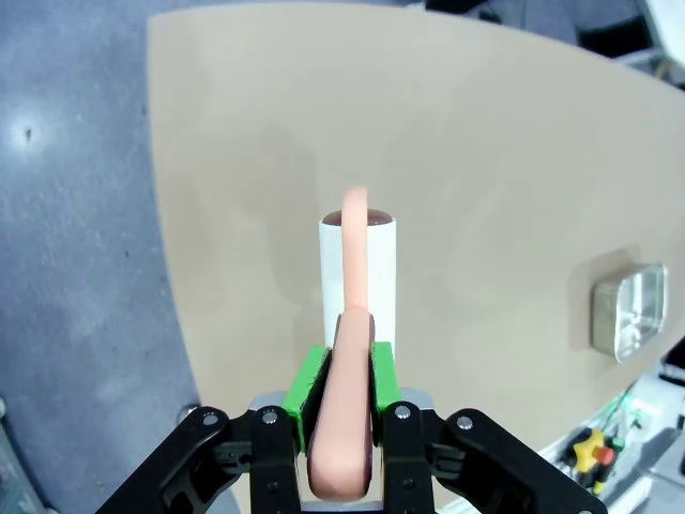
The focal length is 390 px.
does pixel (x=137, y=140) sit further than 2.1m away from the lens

Nope

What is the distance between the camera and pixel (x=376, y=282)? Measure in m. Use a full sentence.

Pixel (x=376, y=282) lies at roughly 0.197m from the camera.

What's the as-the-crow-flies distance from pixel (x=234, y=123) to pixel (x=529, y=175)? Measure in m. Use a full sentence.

The estimated distance from pixel (x=529, y=175) to pixel (x=234, y=123) is 0.341m.

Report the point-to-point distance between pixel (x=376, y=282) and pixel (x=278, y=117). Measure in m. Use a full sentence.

The straight-line distance between pixel (x=376, y=282) and pixel (x=278, y=117) is 0.203m.

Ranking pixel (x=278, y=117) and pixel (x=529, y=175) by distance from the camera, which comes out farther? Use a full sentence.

Comparing how far pixel (x=278, y=117) and pixel (x=529, y=175) are from the camera, the farther is pixel (x=529, y=175).

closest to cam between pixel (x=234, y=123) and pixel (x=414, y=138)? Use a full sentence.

Between pixel (x=234, y=123) and pixel (x=414, y=138), the one closer to the camera is pixel (x=234, y=123).

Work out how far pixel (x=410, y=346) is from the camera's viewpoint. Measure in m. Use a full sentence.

The distance between the lens and pixel (x=410, y=346) is 0.384m.

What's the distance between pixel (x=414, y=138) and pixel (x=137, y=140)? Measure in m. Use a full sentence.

As the crow flies, pixel (x=414, y=138) to pixel (x=137, y=140) is 0.922m.

